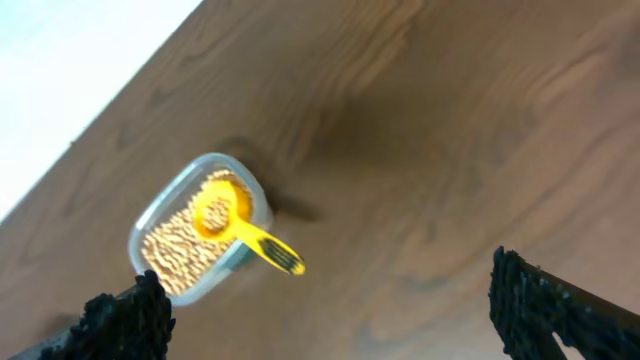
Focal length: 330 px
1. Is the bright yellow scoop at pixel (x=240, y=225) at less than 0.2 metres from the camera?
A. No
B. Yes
A.
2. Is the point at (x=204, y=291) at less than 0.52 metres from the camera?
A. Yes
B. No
A.
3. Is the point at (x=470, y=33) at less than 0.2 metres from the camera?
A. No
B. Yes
A.
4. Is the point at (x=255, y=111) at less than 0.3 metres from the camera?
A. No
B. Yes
A.
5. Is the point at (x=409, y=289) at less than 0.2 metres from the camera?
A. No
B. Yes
A.
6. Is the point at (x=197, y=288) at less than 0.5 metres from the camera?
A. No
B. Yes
B.
